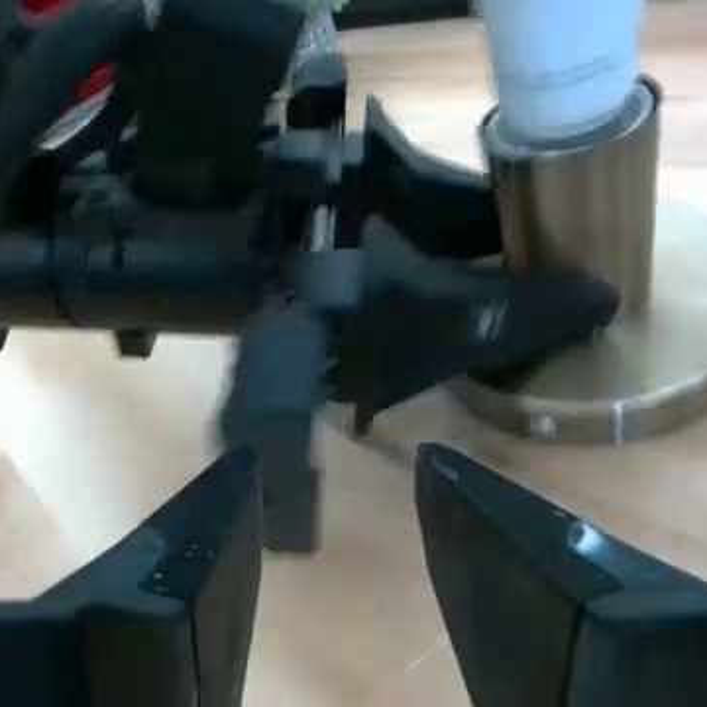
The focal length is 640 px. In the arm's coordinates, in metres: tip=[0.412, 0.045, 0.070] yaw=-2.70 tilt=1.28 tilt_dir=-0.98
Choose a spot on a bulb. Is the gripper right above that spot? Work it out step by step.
Bulb: at (558, 71)
Where the gripper would land: (464, 657)
Error right in the picture: about 0.065 m
Error up in the picture: about 0.076 m
Picture right, in the arm's axes = (cos(yaw), sin(yaw)) = (cos(-2.70), sin(-2.70)) = (-0.904, -0.427)
Picture up, in the arm's axes = (-sin(yaw), cos(yaw)) = (0.427, -0.904)
Move = error right * picture right + error up * picture up = 0.065 * (-0.904, -0.427) + 0.076 * (0.427, -0.904) = (-0.026, -0.096) m
New position = tip + move = (0.412, 0.045) + (-0.026, -0.096) = (0.386, -0.051) m
Length of the move = sqrt((-0.026)^2 + (-0.096)^2) = 0.099 m
Lined up (within 0.02 m)? 0.099 >= 0.02, so no
